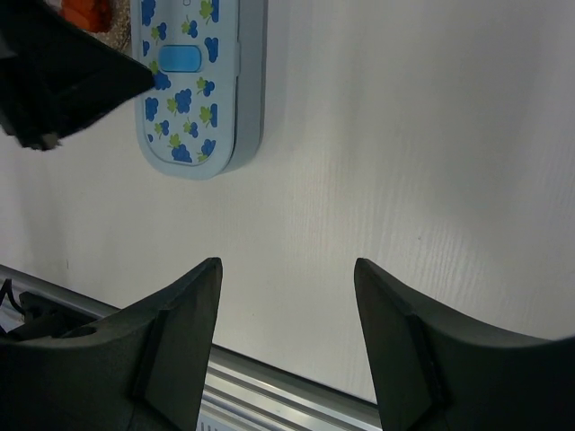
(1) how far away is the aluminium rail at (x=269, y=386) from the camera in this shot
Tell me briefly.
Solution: I'd estimate 38.4cm.
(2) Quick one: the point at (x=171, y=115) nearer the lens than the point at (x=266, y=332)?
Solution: Yes.
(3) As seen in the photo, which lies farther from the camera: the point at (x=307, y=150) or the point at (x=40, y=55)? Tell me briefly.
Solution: The point at (x=307, y=150) is more distant.
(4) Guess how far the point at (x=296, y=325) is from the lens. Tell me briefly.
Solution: Depth: 35.0cm.
